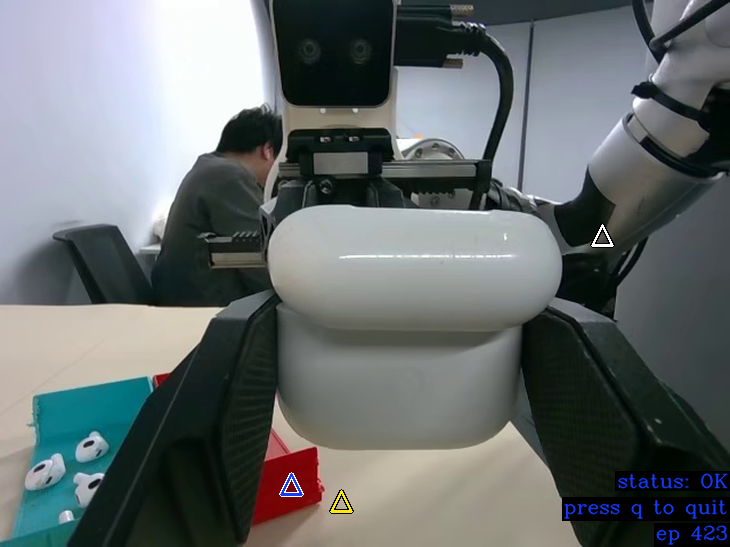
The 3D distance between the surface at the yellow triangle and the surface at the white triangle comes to 25.5 cm.
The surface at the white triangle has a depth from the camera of 31.6 cm.
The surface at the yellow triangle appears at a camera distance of 28.0 cm.
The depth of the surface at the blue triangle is 25.9 cm.
